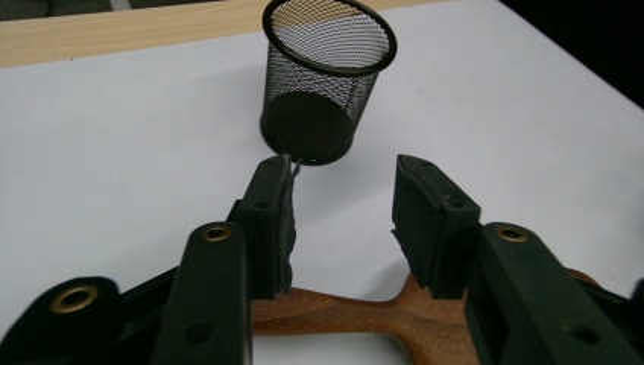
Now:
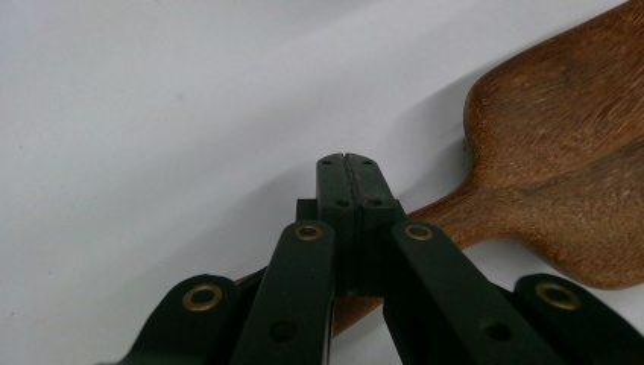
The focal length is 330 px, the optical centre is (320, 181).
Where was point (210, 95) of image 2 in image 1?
hidden
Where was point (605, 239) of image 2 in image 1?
out of view
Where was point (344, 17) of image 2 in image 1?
[329, 216]
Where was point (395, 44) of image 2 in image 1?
[359, 237]
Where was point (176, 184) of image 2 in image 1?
hidden
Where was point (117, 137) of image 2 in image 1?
hidden
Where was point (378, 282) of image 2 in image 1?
on the gripper
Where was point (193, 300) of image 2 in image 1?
on the gripper
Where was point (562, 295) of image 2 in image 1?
on the gripper
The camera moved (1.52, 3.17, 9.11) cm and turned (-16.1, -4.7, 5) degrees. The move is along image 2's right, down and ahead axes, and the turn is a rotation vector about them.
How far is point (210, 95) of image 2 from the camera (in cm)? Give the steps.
In image 1: hidden, so can't triangulate
Estimated depth ≈ 13.4 cm
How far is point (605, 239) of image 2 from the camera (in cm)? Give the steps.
In image 1: out of view, so can't triangulate
Estimated depth ≈ 9.3 cm
